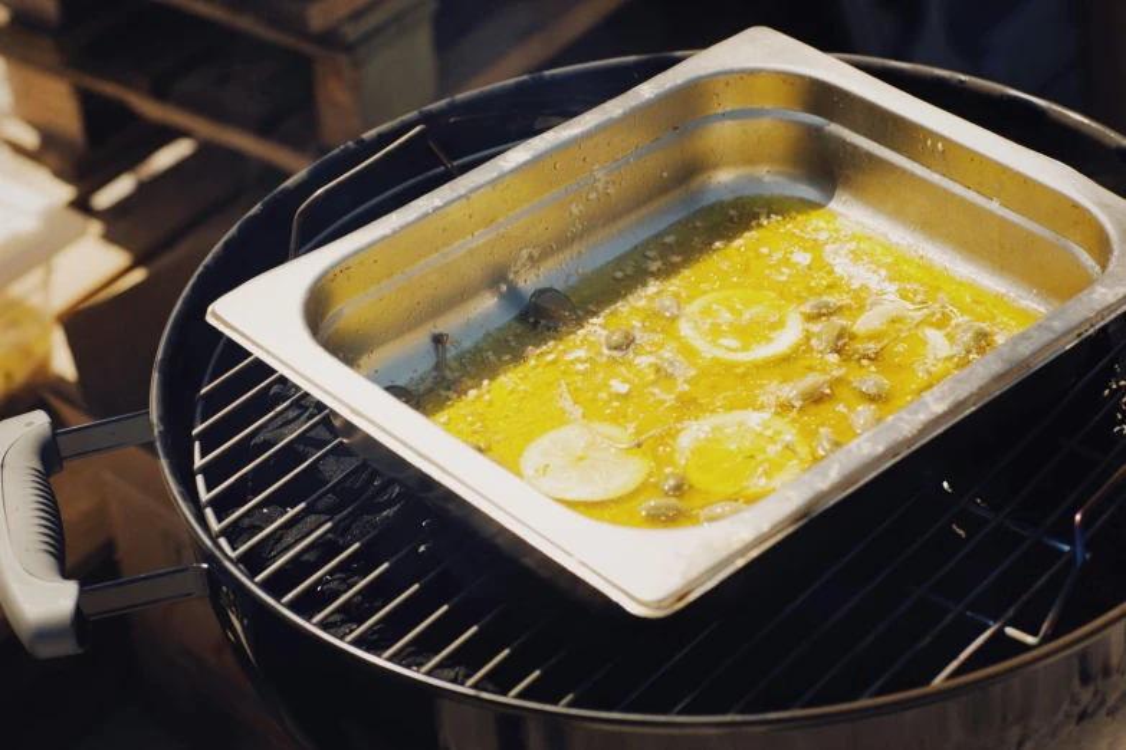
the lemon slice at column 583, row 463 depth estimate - 890 millimeters
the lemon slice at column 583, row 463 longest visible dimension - 58 millimeters
